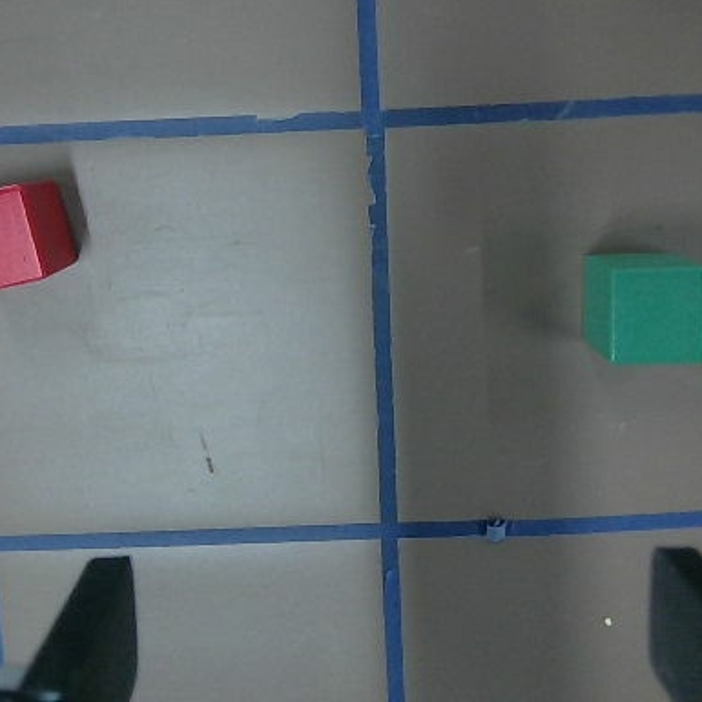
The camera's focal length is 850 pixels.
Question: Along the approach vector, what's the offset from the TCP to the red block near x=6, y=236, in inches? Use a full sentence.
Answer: The axial distance from the jaws to the red block near x=6, y=236 is 10.4in.

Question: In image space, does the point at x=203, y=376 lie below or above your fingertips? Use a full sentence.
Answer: In the camera image, the point at x=203, y=376 is above the fingertips.

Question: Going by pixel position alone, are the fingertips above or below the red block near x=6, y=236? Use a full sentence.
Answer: In the shot, the fingertips are below the red block near x=6, y=236.

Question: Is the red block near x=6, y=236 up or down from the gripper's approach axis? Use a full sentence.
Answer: For pointing at the red block near x=6, y=236, the required vertical shift in the end effector's frame is up.

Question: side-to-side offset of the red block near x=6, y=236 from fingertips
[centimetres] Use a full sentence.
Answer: The horizontal offset in the image from the tool tip to the red block near x=6, y=236 is 17.0cm left.

